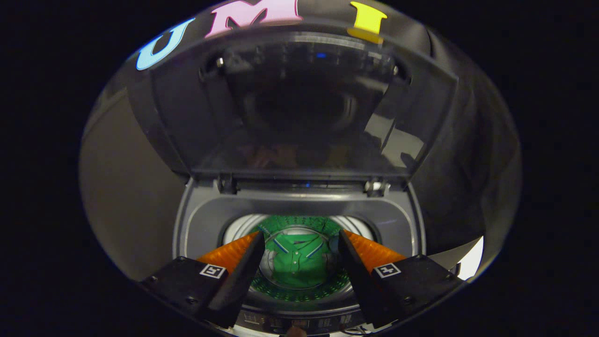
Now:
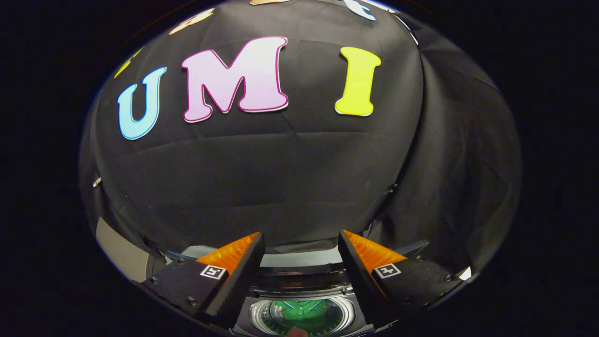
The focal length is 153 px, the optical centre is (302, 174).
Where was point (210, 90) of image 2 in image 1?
[234, 18]
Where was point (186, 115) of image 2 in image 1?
[206, 36]
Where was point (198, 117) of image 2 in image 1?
[218, 33]
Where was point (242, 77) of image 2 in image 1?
[265, 8]
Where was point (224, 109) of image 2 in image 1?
[244, 26]
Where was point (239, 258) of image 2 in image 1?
on the gripper
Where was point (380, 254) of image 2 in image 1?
on the gripper
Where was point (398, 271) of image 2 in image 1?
on the gripper
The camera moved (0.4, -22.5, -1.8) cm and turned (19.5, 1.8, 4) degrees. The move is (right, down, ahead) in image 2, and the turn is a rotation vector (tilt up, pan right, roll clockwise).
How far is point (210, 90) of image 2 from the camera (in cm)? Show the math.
Match in image 1: (234, 18)
Lens distortion: too large to triangulate
Estimated depth ≈ 34.8 cm
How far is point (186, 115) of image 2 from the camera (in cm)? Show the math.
Match in image 1: (206, 36)
Lens distortion: too large to triangulate
Estimated depth ≈ 37.0 cm
